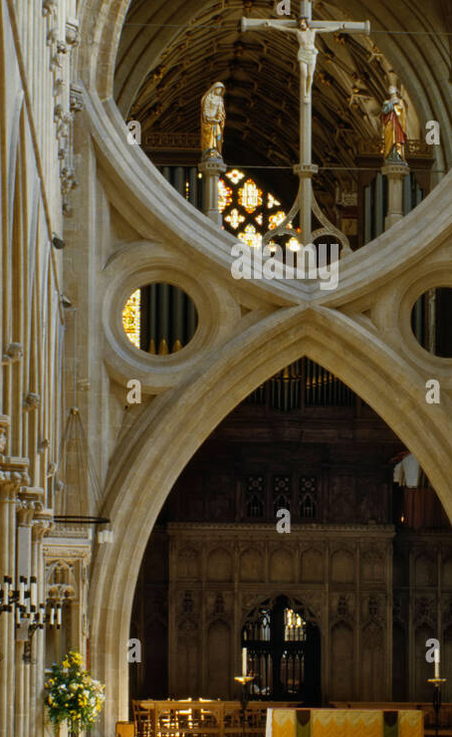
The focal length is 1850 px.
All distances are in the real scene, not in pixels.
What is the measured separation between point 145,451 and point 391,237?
5.51 meters

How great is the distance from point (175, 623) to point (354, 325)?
9509mm

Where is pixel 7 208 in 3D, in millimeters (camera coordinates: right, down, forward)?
(-1916, -1402, 16220)

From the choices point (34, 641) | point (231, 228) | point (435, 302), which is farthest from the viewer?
point (231, 228)

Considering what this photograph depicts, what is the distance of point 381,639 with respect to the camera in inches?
1477

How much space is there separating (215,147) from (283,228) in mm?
2202

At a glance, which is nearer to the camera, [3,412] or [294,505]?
[3,412]

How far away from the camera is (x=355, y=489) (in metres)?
38.7

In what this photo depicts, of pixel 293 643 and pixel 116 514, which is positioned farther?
pixel 293 643

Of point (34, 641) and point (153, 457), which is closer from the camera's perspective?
point (34, 641)

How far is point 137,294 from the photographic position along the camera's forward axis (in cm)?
3676

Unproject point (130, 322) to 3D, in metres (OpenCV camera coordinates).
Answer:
(-1.87, -0.91, 36.35)

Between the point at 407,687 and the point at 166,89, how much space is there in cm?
1553

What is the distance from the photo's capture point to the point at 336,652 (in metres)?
37.5

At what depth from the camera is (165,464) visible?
29.9m

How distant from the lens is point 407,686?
37972 millimetres

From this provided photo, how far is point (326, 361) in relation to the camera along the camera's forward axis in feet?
101

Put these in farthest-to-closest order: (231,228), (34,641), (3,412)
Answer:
(231,228)
(34,641)
(3,412)

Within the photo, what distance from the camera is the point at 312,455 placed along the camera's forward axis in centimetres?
3892

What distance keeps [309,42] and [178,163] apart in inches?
321

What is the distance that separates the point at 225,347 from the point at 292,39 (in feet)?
41.3

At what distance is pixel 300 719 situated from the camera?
25035 mm

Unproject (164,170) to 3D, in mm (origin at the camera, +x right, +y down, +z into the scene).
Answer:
(-1224, -3947, 36825)
